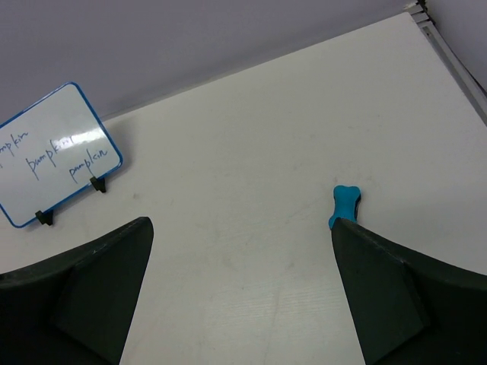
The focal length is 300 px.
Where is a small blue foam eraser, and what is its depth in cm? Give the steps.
Location: (347, 197)
Edges: (334, 206), (357, 210)
Size in pixels = √((357 - 334)² + (210 - 206)²) = 23 px
Physical size ≈ 3.3 cm
Distance from the camera = focal length × physical size / size in pixels = 300 × 3.3 / 23 = 43.0 cm
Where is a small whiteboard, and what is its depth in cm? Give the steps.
Location: (56, 144)
Edges: (19, 113), (71, 196)
Size in pixels = √((71 - 19)² + (196 - 113)²) = 98 px
Physical size ≈ 20.6 cm
Distance from the camera = focal length × physical size / size in pixels = 300 × 20.6 / 98 = 63.1 cm
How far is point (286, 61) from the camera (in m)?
0.64
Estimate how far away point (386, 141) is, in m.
0.48
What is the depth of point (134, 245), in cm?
12.5
